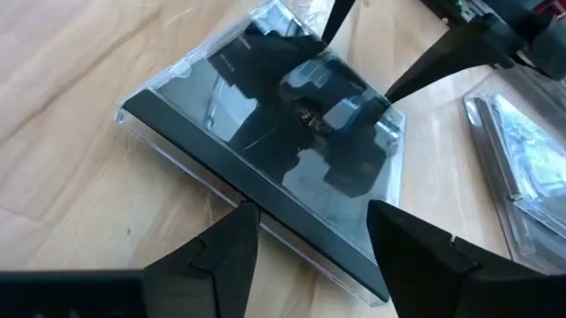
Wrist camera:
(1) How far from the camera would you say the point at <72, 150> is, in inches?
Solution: About 3.9 inches.
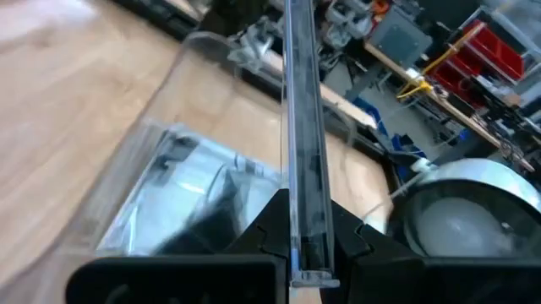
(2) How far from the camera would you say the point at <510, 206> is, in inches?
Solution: About 7.7 inches.
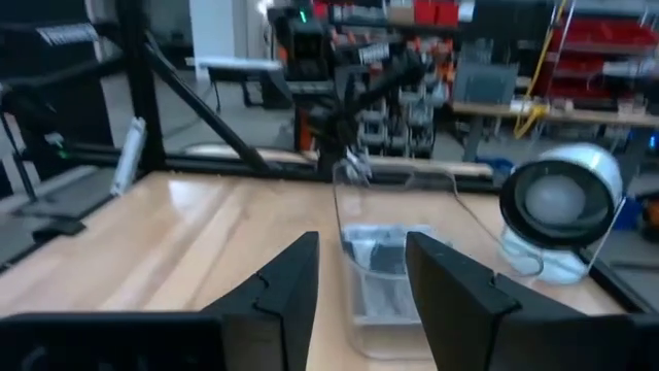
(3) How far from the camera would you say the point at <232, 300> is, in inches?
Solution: About 2.4 inches.
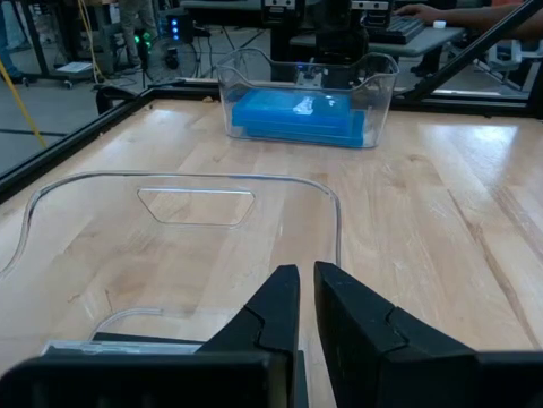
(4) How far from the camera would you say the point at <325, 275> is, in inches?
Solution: About 3.7 inches.
